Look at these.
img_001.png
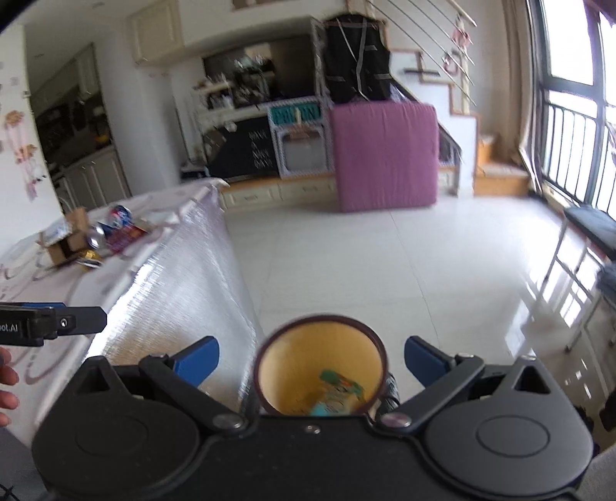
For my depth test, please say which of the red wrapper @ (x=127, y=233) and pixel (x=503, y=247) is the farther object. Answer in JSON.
{"answer": "pixel (x=503, y=247)"}
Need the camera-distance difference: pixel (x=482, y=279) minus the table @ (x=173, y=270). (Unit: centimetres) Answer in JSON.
{"answer_cm": 85.7}
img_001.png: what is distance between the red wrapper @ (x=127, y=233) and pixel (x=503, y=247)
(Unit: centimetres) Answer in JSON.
{"answer_cm": 184.8}
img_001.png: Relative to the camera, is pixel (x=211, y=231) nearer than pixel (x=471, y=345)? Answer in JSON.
{"answer": true}
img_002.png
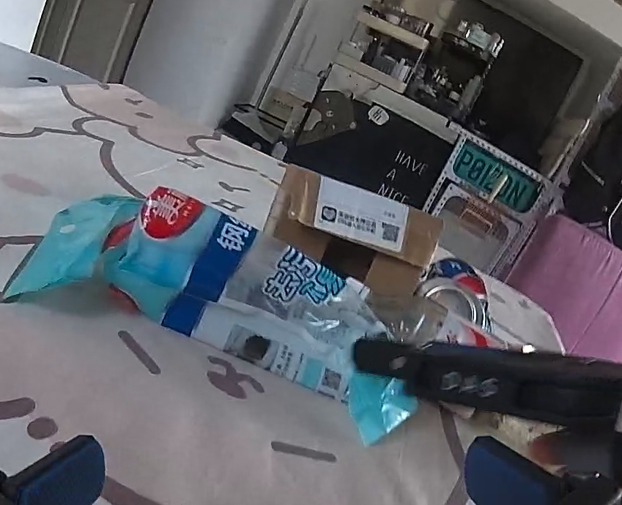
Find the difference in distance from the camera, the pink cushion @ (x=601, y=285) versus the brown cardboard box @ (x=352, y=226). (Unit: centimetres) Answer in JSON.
{"answer_cm": 144.6}
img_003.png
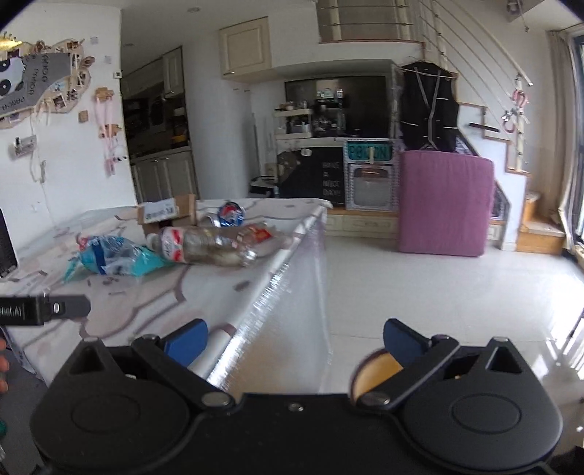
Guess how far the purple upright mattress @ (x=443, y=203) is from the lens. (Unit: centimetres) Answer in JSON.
{"answer_cm": 172.7}
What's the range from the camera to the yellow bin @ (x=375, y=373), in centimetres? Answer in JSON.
{"answer_cm": 56.0}
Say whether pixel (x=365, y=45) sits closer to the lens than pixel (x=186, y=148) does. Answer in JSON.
{"answer": true}
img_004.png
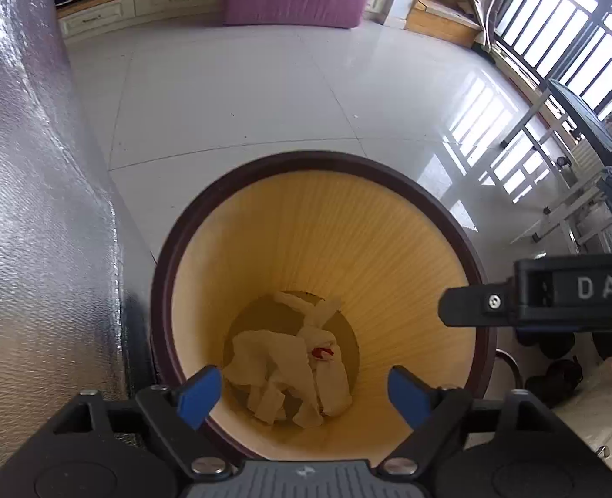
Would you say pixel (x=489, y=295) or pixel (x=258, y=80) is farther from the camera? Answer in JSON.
{"answer": "pixel (x=258, y=80)"}
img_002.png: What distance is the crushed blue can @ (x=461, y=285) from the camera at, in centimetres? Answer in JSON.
{"answer_cm": 45.5}
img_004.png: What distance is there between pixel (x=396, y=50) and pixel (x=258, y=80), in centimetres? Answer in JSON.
{"answer_cm": 88.8}
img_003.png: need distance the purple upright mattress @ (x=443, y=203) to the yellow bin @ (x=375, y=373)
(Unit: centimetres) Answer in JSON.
{"answer_cm": 157.6}
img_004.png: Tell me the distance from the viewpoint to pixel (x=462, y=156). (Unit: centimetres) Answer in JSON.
{"answer_cm": 113.9}
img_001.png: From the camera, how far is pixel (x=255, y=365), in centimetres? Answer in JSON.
{"answer_cm": 51.7}
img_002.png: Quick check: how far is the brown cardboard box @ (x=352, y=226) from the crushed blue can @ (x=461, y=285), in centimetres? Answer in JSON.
{"answer_cm": 11.4}
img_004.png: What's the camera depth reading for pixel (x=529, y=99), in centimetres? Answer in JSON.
{"answer_cm": 167.2}
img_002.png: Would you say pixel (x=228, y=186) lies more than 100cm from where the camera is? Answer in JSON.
{"answer": false}
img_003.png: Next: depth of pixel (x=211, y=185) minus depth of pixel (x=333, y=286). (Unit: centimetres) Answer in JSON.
{"answer_cm": 77.3}
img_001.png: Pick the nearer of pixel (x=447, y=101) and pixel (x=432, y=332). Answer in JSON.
{"answer": "pixel (x=432, y=332)"}
